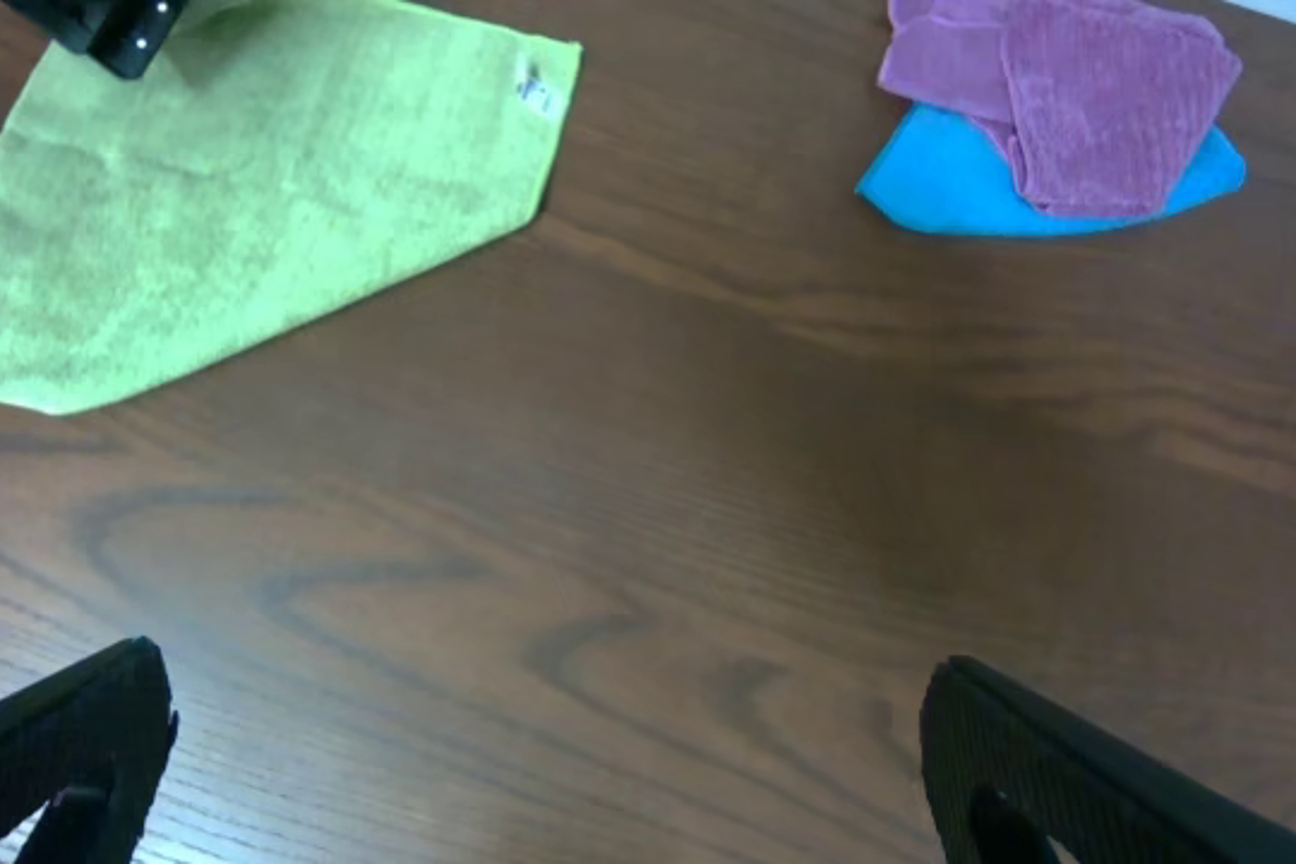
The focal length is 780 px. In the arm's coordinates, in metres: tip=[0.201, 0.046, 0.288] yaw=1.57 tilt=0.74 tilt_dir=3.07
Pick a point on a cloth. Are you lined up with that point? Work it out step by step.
Cloth: at (202, 200)
Spot straight below the gripper: (497, 684)
Gap right in the image: about -0.173 m
Gap up in the image: about 0.256 m
Image right, in the arm's axes = (cos(yaw), sin(yaw)) = (cos(1.57), sin(1.57)) = (0.001, 1.000)
Image up, in the arm's axes = (-sin(yaw), cos(yaw)) = (-1.000, 0.001)
Move = gap right * image right + gap up * image up = -0.173 * (0.001, 1.000) + 0.256 * (-1.000, 0.001) = (-0.256, -0.173) m
New position = tip + move = (0.201, 0.046) + (-0.256, -0.173) = (-0.055, -0.127) m
Length of the move = sqrt((-0.256)^2 + (-0.173)^2) = 0.309 m
Lined up (within 0.02 m)? 0.309 >= 0.02, so no
